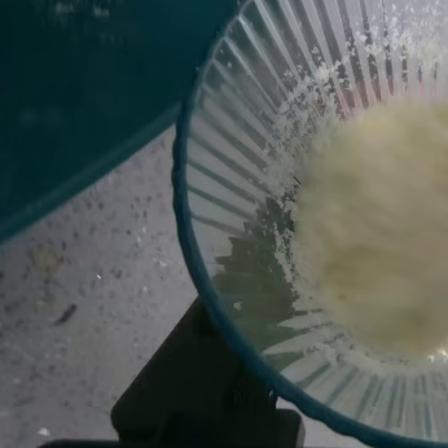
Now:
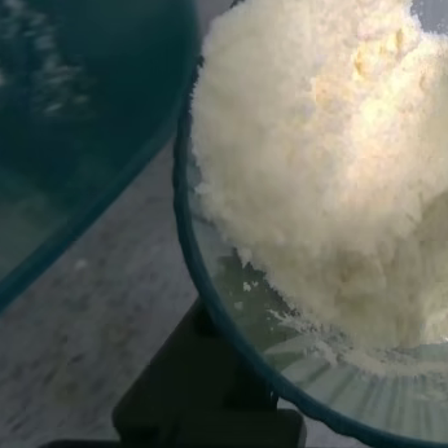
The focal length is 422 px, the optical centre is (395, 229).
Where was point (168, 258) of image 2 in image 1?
[120, 192]
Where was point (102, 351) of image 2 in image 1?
[25, 274]
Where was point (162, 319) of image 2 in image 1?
[96, 253]
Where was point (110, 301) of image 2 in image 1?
[49, 223]
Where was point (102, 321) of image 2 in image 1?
[34, 243]
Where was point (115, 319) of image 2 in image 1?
[48, 243]
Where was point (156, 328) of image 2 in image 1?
[87, 261]
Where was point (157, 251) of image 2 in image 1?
[110, 182]
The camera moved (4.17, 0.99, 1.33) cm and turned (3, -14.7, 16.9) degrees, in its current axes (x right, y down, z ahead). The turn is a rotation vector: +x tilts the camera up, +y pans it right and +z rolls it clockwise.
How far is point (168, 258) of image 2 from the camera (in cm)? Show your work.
Same point in image 1: (120, 192)
Lens distortion: small
Without the rotation = (120, 192) rotated by (-3, 14.7, -16.9) degrees = (257, 274)
Disparity in x = 257 - 168 = 89 px
Pixels from centre = 257 - 395 = -138 px
Depth = (focal length * move right - pixels from centre * move ahead) / disparity = (422 * 4.17 - (-138) * 1.33) / 89 = (1759.74 - (-183.54)) / 89 = 1943.28 / 89 = 21.8 cm
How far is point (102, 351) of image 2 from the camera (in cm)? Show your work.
Same point in image 1: (25, 274)
Lens distortion: too large to triangulate
Estimated depth: about 19.3 cm
